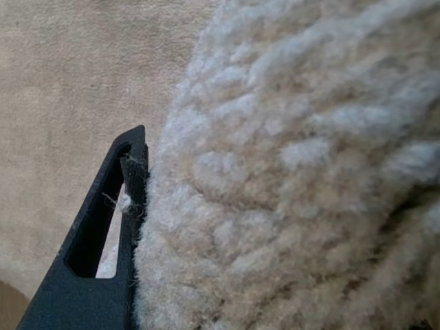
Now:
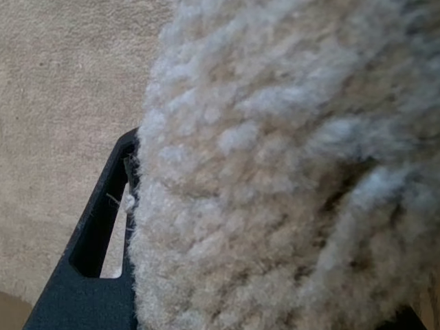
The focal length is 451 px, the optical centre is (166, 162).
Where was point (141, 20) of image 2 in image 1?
[185, 54]
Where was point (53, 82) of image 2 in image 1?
[101, 102]
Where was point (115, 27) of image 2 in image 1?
[162, 58]
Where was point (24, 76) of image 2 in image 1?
[75, 95]
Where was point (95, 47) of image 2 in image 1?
[142, 75]
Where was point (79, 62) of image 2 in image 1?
[126, 86]
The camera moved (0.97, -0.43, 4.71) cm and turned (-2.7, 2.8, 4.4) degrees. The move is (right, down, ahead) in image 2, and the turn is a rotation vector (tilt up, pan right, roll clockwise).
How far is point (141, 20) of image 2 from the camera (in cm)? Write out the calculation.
Match in image 1: (185, 54)
Lens distortion: small
With the camera's turn undone = (185, 54) rotated by (2.7, -2.8, -4.4) degrees = (154, 31)
Disparity in x = 154 − 141 = 13 px
Pixels from centre = 154 − 166 = -12 px
Depth = (focal length × move right − pixels from centre × move ahead) / disparity = (451 × 0.97 − (-12) × 4.71) / 13 = (437.47 − (-56.52)) / 13 = 493.99 / 13 = 38.0 cm
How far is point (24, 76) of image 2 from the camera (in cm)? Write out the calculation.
Match in image 1: (75, 95)
Lens distortion: small
With the camera's turn undone = (75, 95) rotated by (2.7, -2.8, -4.4) degrees = (45, 80)
Disparity in x = 45 − 24 = 21 px
Pixels from centre = 45 − 166 = -121 px
Depth = (focal length × move right − pixels from centre × move ahead) / disparity = (451 × 0.97 − (-121) × 4.71) / 21 = (437.47 − (-569.91)) / 21 = 1007.38 / 21 = 48.0 cm
